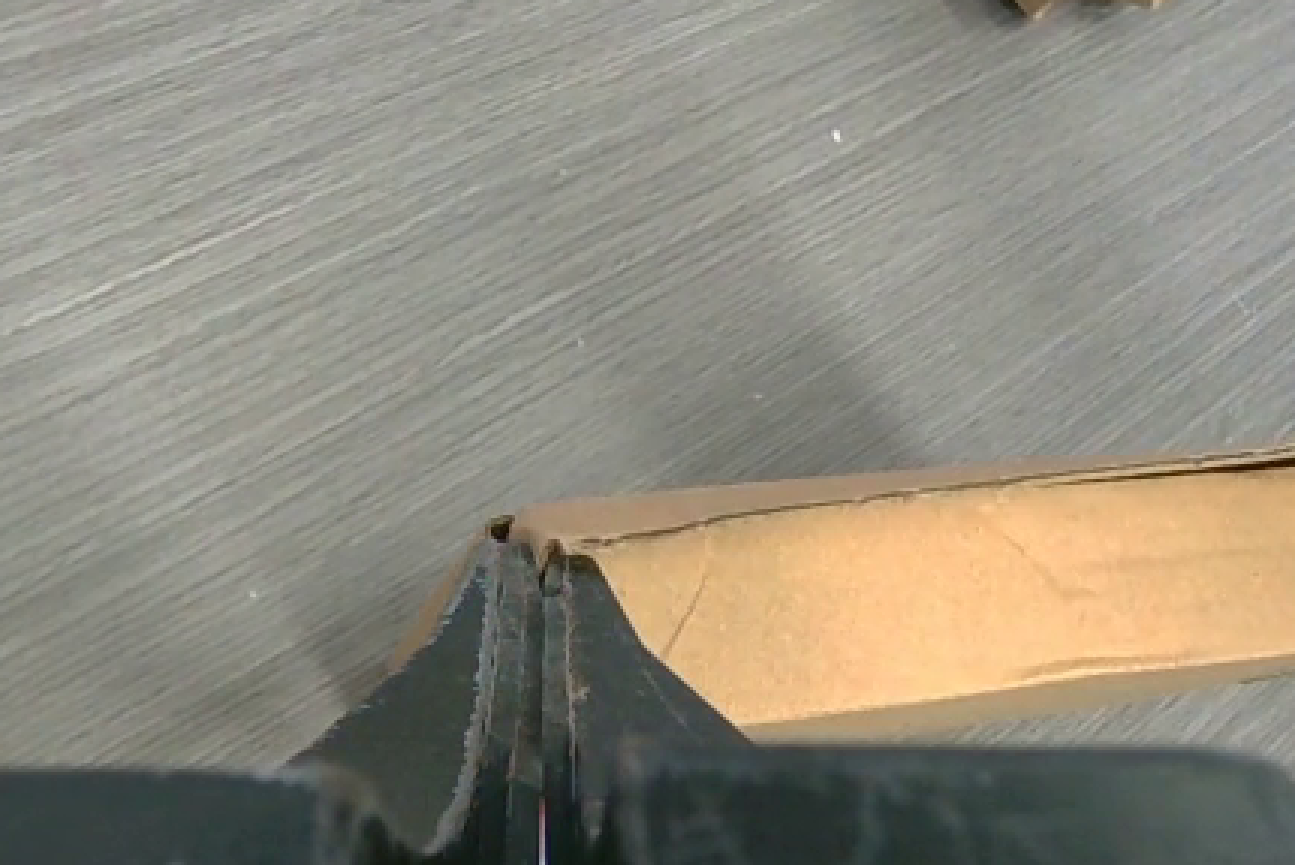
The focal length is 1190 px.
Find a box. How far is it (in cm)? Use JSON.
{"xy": [847, 610], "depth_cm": 16.6}
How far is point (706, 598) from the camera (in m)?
0.160
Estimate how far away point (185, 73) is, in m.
0.296
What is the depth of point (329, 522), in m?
0.281
